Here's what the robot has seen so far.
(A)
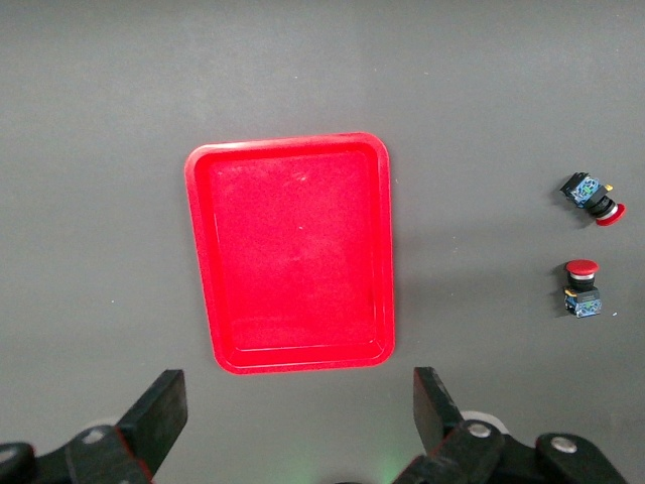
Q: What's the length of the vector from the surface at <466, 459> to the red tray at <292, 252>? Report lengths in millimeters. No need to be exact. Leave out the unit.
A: 475
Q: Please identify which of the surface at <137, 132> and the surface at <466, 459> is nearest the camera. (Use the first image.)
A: surface at <466, 459>
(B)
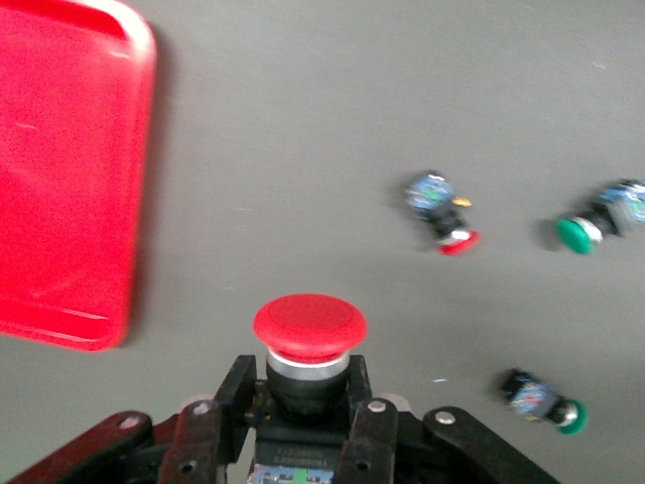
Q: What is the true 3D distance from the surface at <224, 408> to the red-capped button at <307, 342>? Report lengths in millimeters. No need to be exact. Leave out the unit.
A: 33
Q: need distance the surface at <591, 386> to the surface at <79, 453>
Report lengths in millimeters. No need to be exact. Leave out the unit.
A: 495
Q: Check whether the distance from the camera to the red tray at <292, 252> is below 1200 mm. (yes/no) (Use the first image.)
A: Yes.
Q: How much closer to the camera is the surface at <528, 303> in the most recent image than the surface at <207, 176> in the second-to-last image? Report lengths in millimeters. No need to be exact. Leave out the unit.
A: 123
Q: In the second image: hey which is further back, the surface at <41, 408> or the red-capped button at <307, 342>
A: surface at <41, 408>
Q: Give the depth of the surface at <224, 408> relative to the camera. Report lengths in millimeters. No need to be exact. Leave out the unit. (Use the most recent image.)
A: 122
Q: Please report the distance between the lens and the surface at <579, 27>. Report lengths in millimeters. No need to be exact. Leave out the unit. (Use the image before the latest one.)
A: 487
